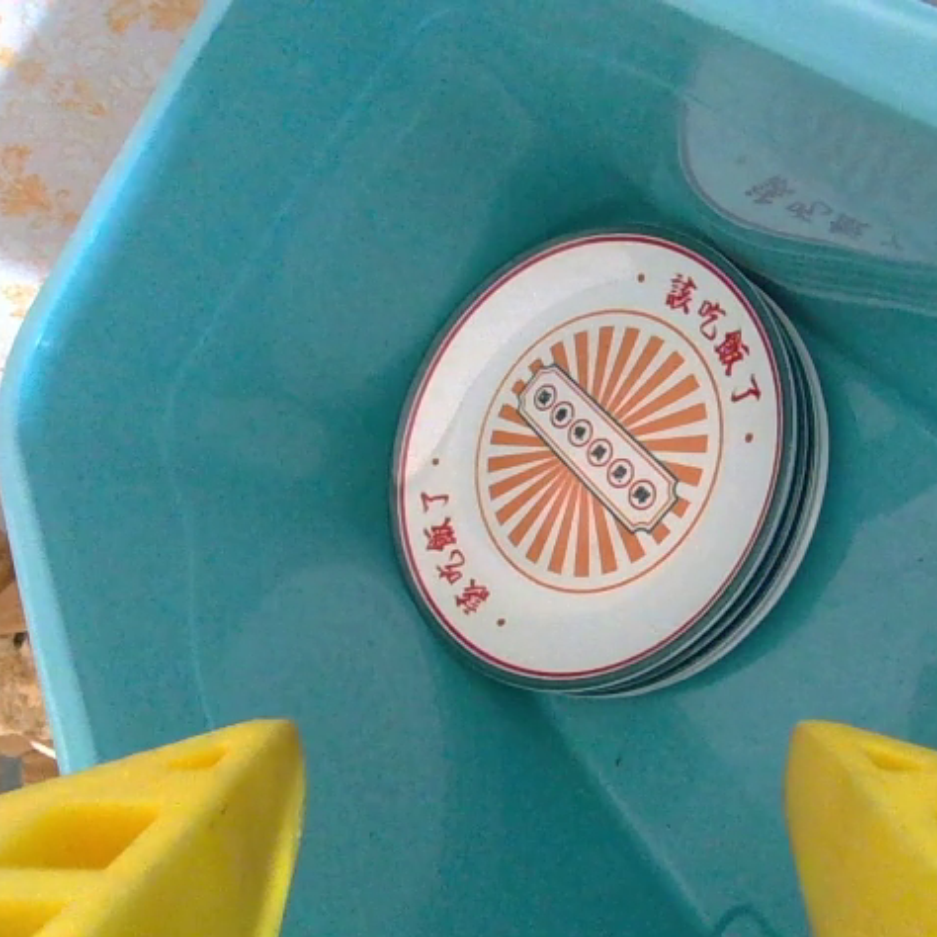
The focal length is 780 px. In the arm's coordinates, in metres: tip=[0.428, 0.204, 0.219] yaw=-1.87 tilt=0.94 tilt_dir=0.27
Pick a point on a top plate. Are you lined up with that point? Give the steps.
Top plate: at (596, 459)
Going straight down, the gripper lands at: (915, 719)
Error right in the picture ~ -0.097 m
Error up in the picture ~ 0.097 m
Picture right, in the arm's axes = (cos(yaw), sin(yaw)) = (cos(-1.87), sin(-1.87)) = (-0.295, -0.956)
Picture up, in the arm's axes = (-sin(yaw), cos(yaw)) = (0.956, -0.295)
Move = error right * picture right + error up * picture up = -0.097 * (-0.295, -0.956) + 0.097 * (0.956, -0.295) = (0.121, 0.064) m
Target = tip + move = (0.428, 0.204) + (0.121, 0.064) = (0.549, 0.268) m
Distance to move = sqrt(0.121**2 + 0.064**2) = 0.137 m
Lined up (within 0.02 m)? 0.137 >= 0.02, so no
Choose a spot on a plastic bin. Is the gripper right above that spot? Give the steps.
Plastic bin: at (200, 396)
Going straight down, the gripper lands at: (915, 719)
Error right in the picture ~ -0.208 m
Error up in the picture ~ 0.117 m
Picture right, in the arm's axes = (cos(yaw), sin(yaw)) = (cos(-1.87), sin(-1.87)) = (-0.295, -0.956)
Picture up, in the arm's axes = (-sin(yaw), cos(yaw)) = (0.956, -0.295)
Move = error right * picture right + error up * picture up = -0.208 * (-0.295, -0.956) + 0.117 * (0.956, -0.295) = (0.173, 0.164) m
Target = tip + move = (0.428, 0.204) + (0.173, 0.164) = (0.601, 0.368) m
Distance to move = sqrt(0.173**2 + 0.164**2) = 0.238 m
Lined up (within 0.02 m)? 0.238 >= 0.02, so no
